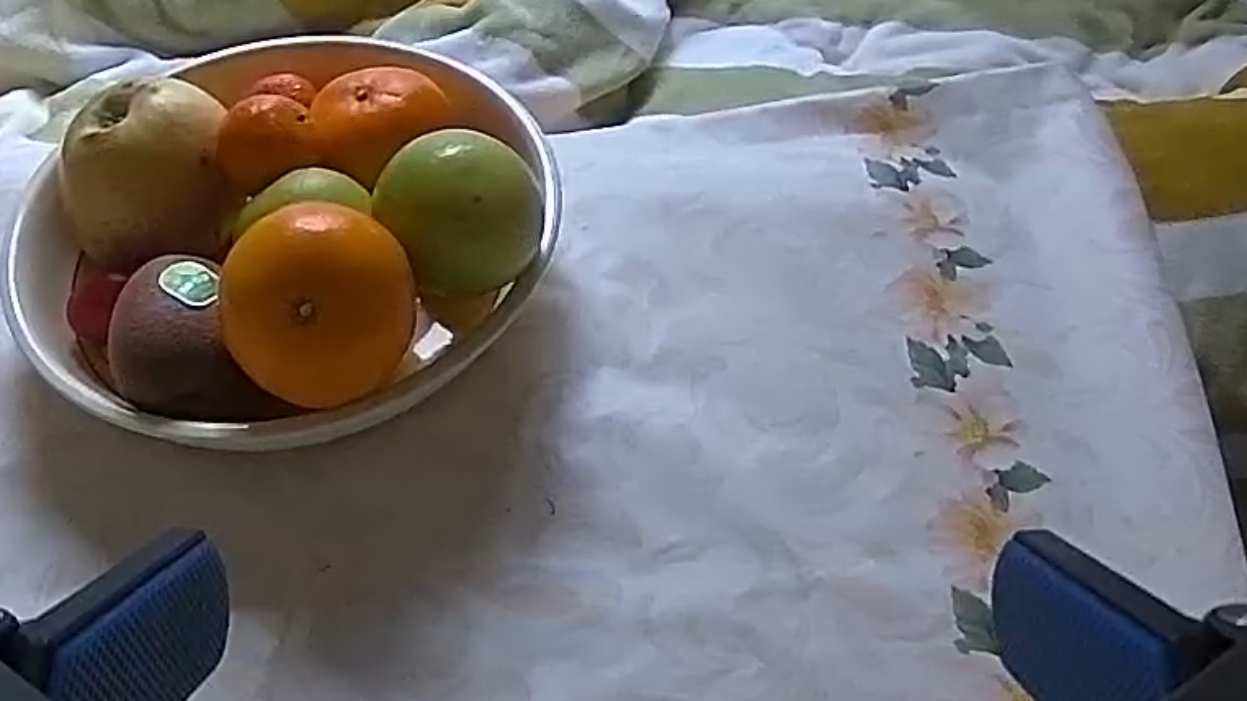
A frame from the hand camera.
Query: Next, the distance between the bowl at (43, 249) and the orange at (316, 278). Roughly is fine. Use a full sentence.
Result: The bowl at (43, 249) and the orange at (316, 278) are 143 mm apart.
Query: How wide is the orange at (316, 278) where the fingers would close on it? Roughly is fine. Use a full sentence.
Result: The span of the orange at (316, 278) from edge to edge is 57 mm.
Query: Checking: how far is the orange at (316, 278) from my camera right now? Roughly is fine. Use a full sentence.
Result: The picture puts the orange at (316, 278) at a depth of 330 mm.
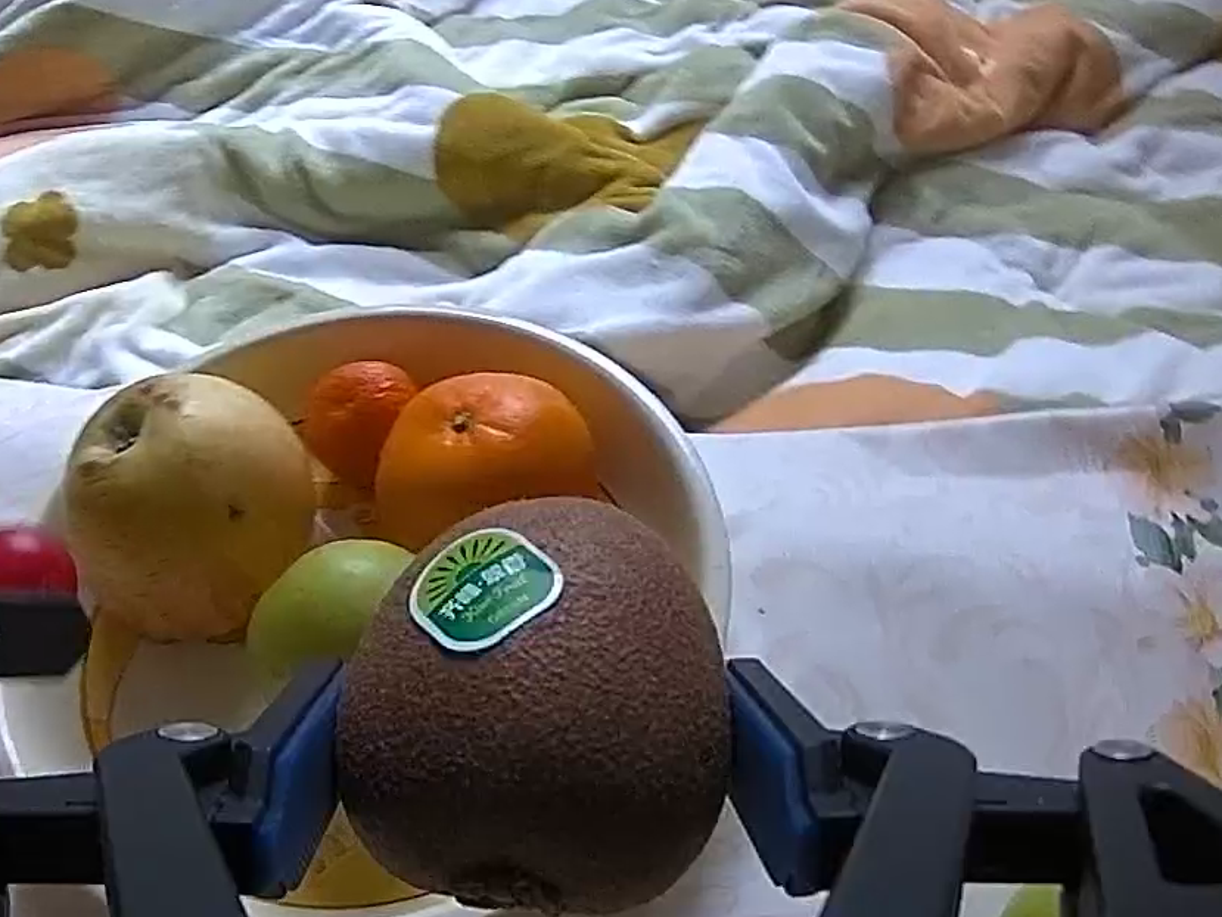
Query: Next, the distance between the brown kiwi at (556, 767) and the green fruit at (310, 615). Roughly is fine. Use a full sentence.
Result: The brown kiwi at (556, 767) and the green fruit at (310, 615) are 142 mm apart.
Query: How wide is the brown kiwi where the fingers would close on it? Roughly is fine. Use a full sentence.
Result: The span of the brown kiwi from edge to edge is 44 mm.
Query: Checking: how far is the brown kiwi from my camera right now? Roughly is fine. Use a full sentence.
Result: The picture puts the brown kiwi at a depth of 110 mm.
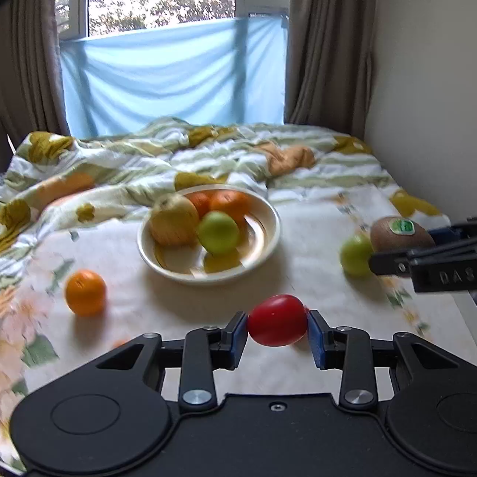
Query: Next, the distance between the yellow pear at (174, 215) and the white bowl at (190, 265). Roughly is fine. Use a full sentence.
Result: The yellow pear at (174, 215) and the white bowl at (190, 265) are 68 mm apart.
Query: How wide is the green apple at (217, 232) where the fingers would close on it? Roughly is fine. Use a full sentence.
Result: The span of the green apple at (217, 232) from edge to edge is 56 mm.
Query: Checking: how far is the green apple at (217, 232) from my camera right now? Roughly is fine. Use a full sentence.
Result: The picture puts the green apple at (217, 232) at a depth of 332 mm.
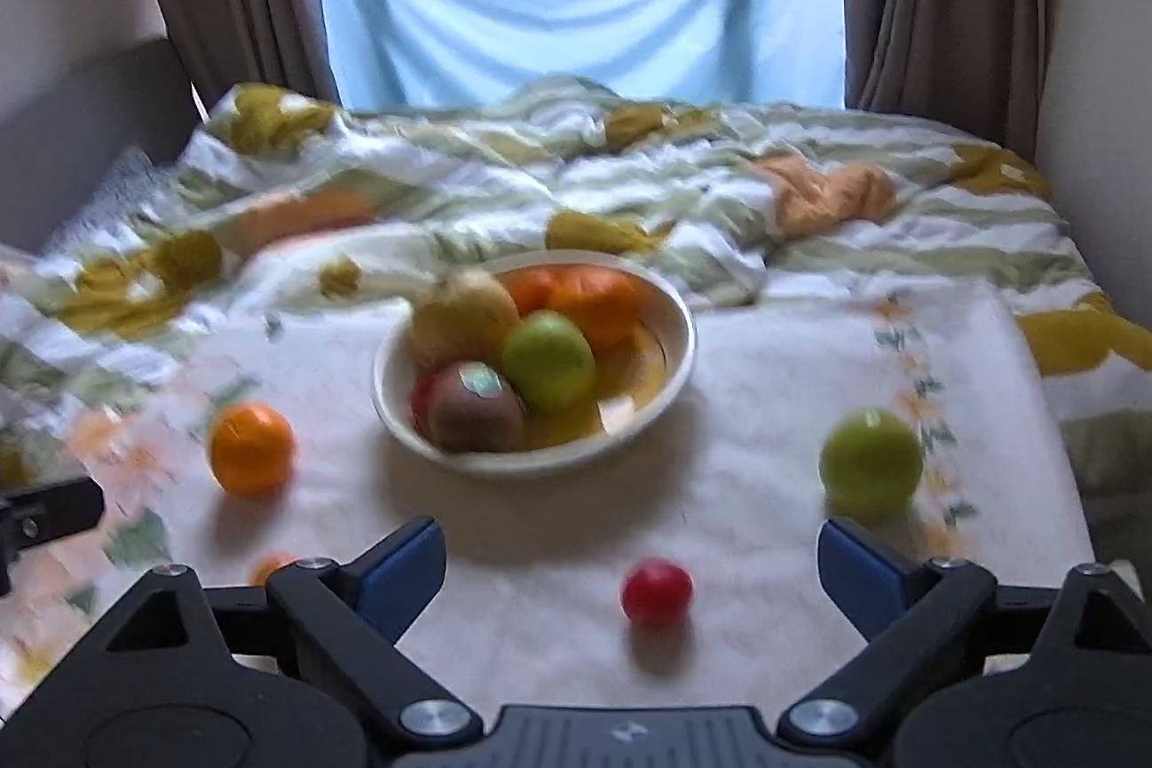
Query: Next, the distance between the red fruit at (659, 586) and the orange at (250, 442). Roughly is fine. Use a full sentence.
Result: The red fruit at (659, 586) and the orange at (250, 442) are 245 mm apart.
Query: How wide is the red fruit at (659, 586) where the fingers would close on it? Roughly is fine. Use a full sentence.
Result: The span of the red fruit at (659, 586) from edge to edge is 31 mm.
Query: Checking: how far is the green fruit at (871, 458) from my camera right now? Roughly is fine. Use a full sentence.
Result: The picture puts the green fruit at (871, 458) at a depth of 296 mm.
